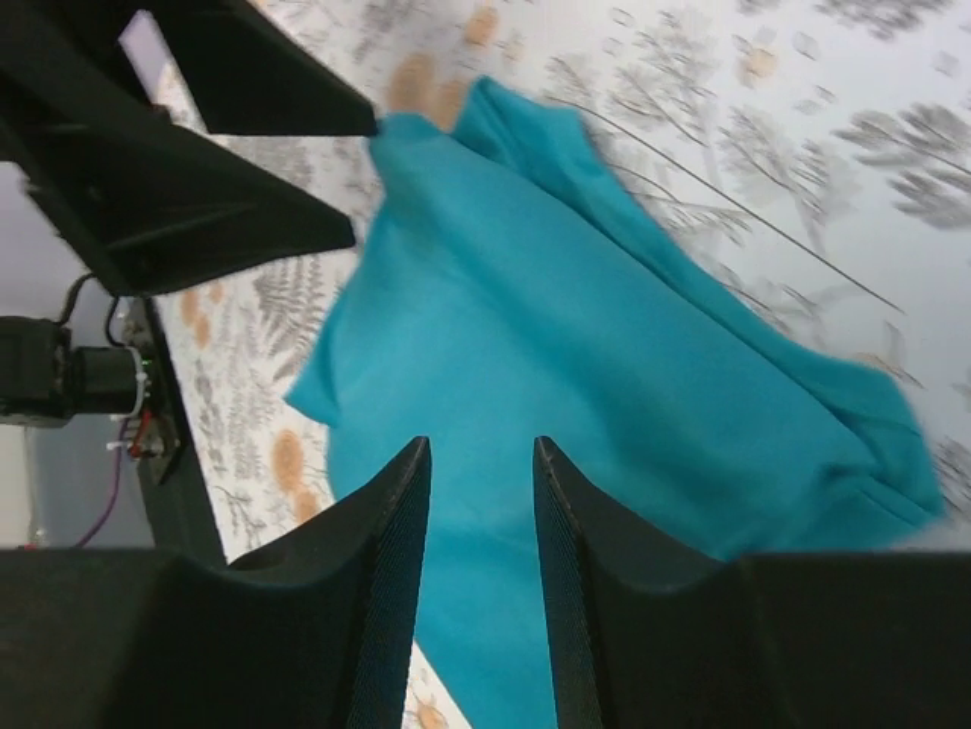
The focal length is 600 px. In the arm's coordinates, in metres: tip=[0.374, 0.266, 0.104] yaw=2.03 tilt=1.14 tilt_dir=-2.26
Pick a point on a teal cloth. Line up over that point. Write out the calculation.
Teal cloth: at (518, 307)
Spot straight below the gripper: (591, 445)
Offset right in the picture ≈ -0.028 m
Offset up in the picture ≈ 0.047 m
Picture right, in the arm's axes = (cos(yaw), sin(yaw)) = (cos(2.03), sin(2.03)) = (-0.443, 0.896)
Picture up, in the arm's axes = (-sin(yaw), cos(yaw)) = (-0.896, -0.443)
Move = offset right × picture right + offset up × picture up = -0.028 × (-0.443, 0.896) + 0.047 × (-0.896, -0.443) = (-0.030, -0.046) m
New position = tip + move = (0.374, 0.266) + (-0.030, -0.046) = (0.344, 0.220) m
Distance to move = √((-0.030)² + (-0.046)²) = 0.055 m
Lined up already (within 0.02 m)? 0.055 ≥ 0.02, so no
